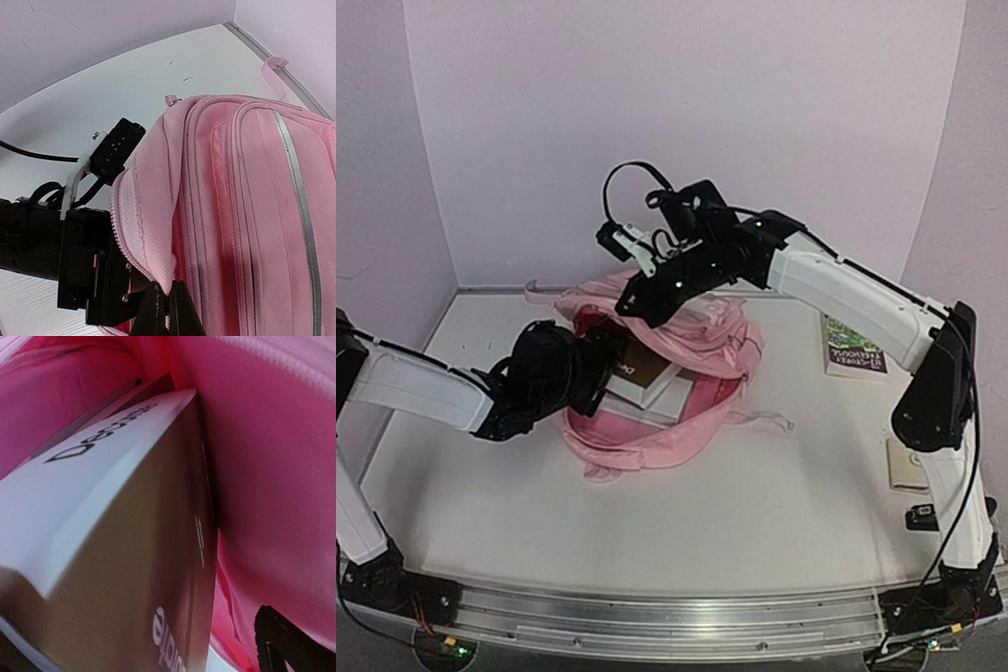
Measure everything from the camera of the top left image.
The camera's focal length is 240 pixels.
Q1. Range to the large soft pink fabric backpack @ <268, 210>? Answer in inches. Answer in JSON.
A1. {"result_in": 6.6}

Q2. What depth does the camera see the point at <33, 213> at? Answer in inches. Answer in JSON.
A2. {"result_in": 6.0}

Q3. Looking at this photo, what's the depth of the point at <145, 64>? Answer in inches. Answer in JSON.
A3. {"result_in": 19.5}

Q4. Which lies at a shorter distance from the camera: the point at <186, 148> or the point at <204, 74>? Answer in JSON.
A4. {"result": "point at <186, 148>"}

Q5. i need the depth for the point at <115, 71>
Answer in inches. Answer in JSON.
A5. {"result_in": 19.3}

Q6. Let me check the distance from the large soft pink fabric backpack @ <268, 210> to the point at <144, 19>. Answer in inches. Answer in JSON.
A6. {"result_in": 20.2}

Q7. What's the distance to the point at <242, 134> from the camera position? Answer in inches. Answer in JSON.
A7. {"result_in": 7.2}

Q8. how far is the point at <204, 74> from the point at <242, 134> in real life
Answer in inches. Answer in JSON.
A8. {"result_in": 13.1}

